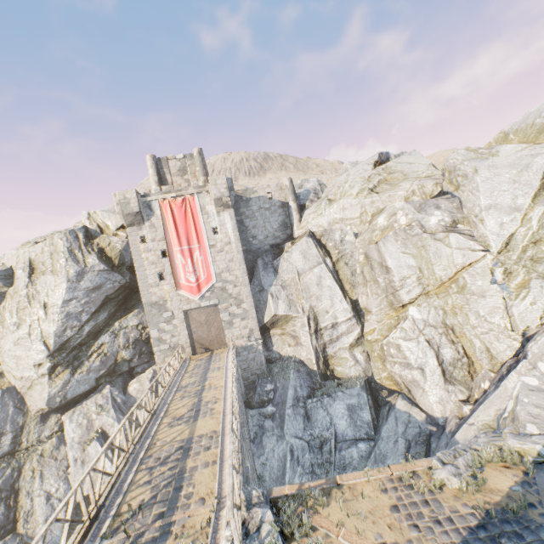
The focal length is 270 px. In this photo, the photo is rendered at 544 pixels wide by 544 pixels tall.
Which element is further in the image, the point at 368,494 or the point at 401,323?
the point at 401,323

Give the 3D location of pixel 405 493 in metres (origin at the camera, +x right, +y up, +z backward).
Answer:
(3.24, -5.39, -6.62)

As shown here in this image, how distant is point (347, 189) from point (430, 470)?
22803mm

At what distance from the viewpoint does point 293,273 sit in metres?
25.2

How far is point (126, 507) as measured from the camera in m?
7.94

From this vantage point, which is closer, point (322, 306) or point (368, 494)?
point (368, 494)

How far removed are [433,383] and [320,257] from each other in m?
12.5

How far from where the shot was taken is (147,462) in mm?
9812

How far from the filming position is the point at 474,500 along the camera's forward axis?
6.09m

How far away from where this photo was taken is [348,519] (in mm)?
6266

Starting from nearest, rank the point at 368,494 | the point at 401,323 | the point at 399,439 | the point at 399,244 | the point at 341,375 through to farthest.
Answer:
1. the point at 368,494
2. the point at 399,439
3. the point at 401,323
4. the point at 399,244
5. the point at 341,375

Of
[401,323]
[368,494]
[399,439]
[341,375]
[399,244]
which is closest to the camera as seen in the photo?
[368,494]

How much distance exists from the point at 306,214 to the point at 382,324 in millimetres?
12818

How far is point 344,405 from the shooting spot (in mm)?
19031

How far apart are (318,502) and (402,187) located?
22.8 metres

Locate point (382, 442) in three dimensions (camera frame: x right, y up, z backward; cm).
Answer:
(674, -1044, -1666)

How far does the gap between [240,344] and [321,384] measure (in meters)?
7.53

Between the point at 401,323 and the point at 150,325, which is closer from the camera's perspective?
the point at 401,323

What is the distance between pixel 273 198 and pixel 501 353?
21406mm

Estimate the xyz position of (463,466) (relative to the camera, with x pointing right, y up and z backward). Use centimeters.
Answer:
(483, -489, -685)

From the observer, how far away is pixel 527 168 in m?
16.0

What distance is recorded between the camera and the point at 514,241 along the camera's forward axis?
1502cm

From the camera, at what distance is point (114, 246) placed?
80.8 feet
